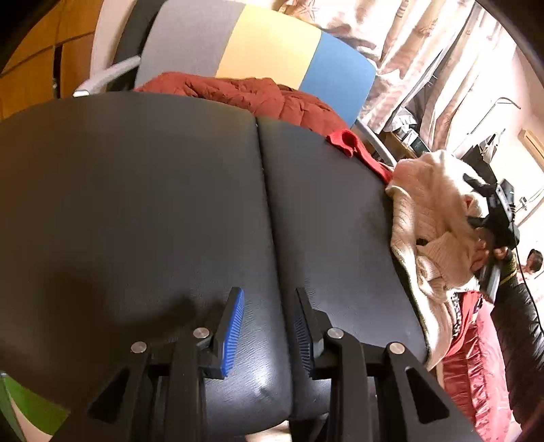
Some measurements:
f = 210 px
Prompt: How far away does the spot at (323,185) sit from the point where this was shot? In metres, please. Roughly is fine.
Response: approximately 0.33 metres

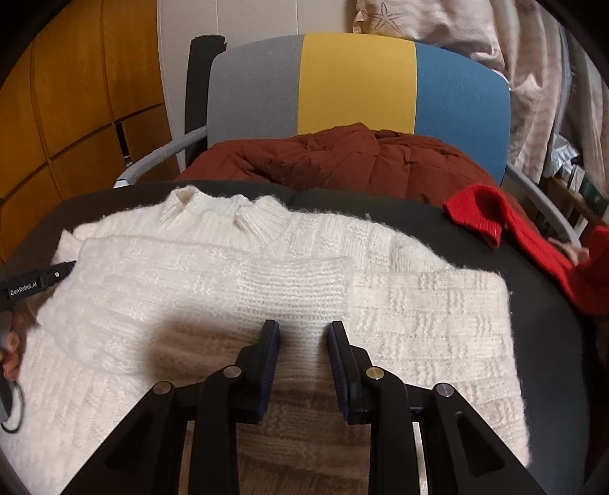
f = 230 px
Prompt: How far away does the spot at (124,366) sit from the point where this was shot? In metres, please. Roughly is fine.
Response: approximately 0.10 metres

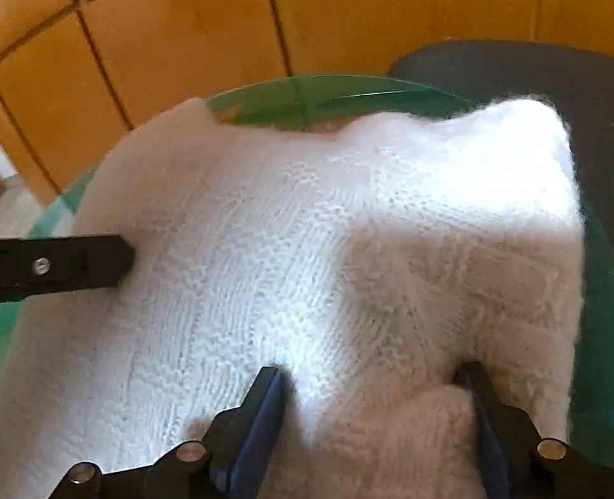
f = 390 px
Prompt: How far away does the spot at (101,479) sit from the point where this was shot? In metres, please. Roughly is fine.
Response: approximately 0.07 metres

